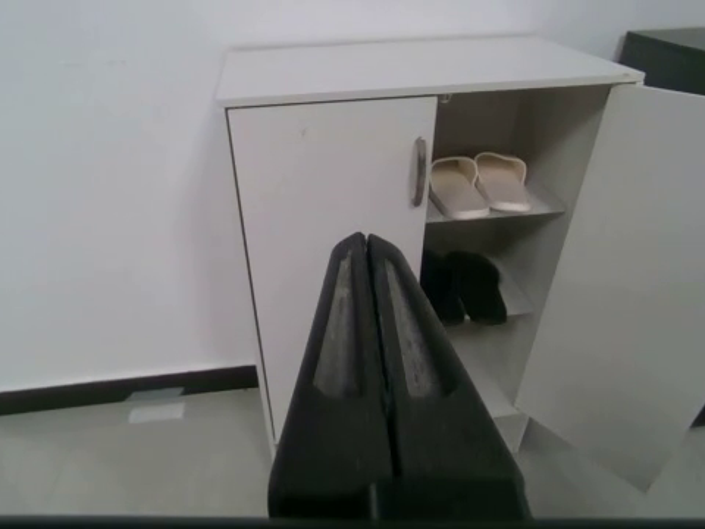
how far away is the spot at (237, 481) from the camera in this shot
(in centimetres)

87.1 centimetres

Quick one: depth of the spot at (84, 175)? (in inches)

28.8 inches

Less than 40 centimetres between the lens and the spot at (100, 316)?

no

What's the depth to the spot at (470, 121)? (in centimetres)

80.4 centimetres

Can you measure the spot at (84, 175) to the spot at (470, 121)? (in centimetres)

62.6 centimetres

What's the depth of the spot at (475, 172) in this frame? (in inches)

27.8 inches

